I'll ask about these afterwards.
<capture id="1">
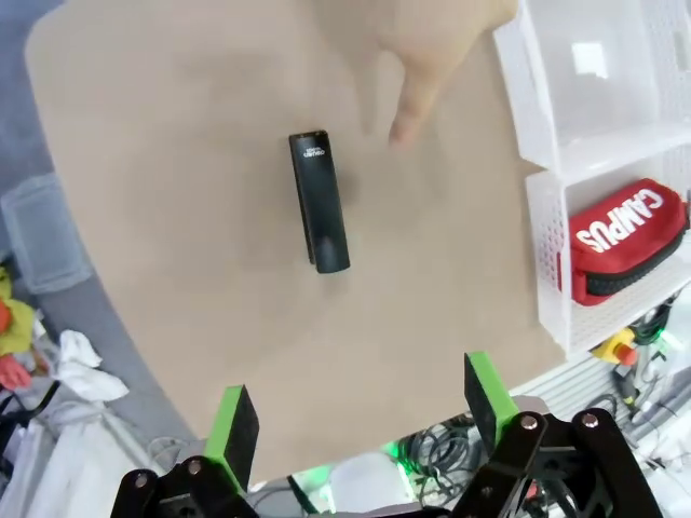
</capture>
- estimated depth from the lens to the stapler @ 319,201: 30.1 centimeters
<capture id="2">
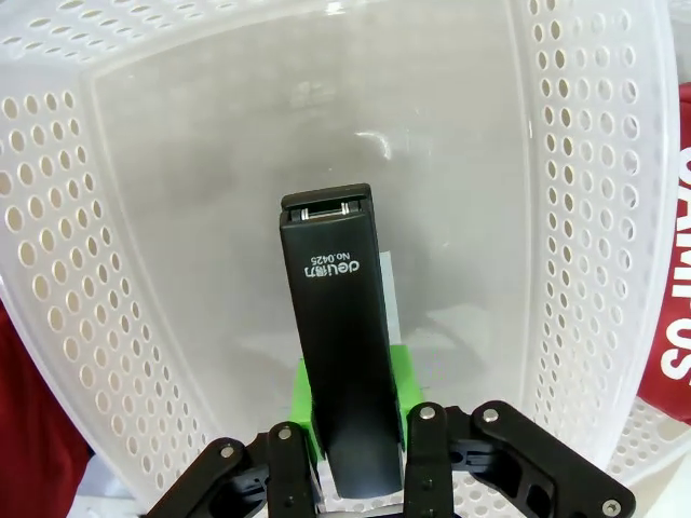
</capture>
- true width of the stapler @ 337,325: 2.7 centimeters
